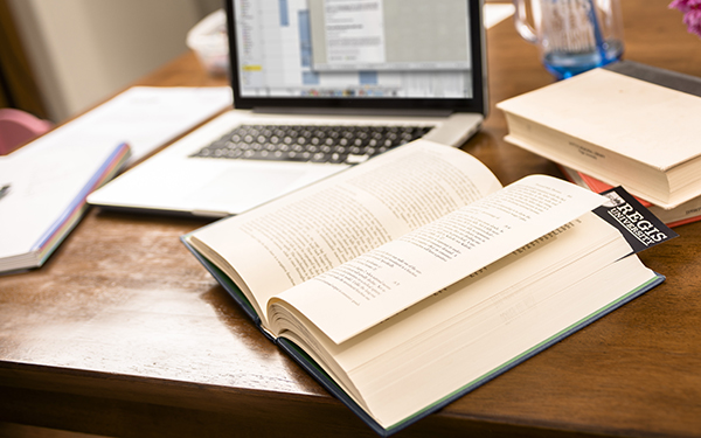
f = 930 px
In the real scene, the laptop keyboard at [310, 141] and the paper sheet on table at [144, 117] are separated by 31.9 centimeters, point to point.
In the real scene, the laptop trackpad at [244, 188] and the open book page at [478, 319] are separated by 32.3 centimeters, point to point.
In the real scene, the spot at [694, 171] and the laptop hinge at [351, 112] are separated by 41.4 centimeters, point to point.
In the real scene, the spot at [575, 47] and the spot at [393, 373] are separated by 51.8 centimeters, point to point.
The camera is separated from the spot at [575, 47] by 100.1 centimeters.
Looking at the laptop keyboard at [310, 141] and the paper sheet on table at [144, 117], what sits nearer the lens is the laptop keyboard.
